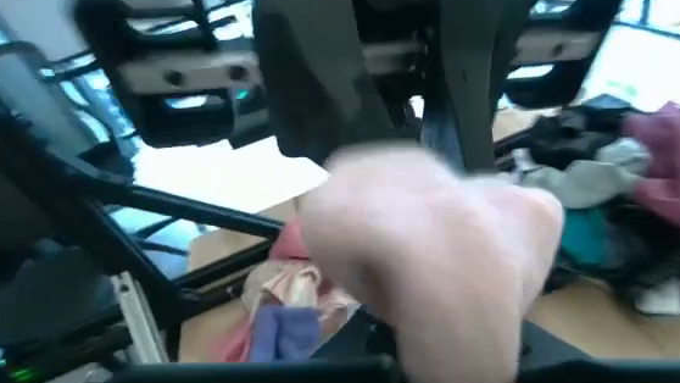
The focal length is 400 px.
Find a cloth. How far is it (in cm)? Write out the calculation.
Position in the image: (594, 181)
Edge pixels: (582, 160), (597, 204)
Size in the image = √((597 − 582)² + (204 − 160)²) = 46 px
True size ≈ 5.0 cm
Depth = focal length × true size / size in the image = 400 × 5.0 / 46 = 43.5 cm
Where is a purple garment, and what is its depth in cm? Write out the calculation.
Position in the image: (286, 327)
Edge pixels: (252, 333), (319, 333)
Size in the image = 319 − 252 = 67 px
True size ≈ 7.2 cm
Depth = focal length × true size / size in the image = 400 × 7.2 / 67 = 43.0 cm
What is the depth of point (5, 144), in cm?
35.0
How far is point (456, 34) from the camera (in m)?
0.12
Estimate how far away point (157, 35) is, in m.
0.13
